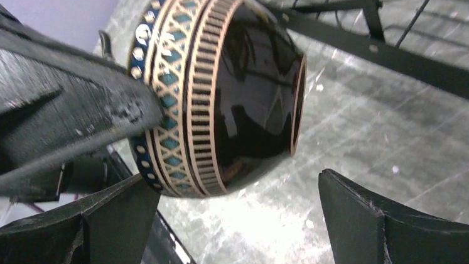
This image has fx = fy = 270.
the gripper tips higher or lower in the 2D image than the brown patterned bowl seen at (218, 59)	lower
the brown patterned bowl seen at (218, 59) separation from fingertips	7.1cm
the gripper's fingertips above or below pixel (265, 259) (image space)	above
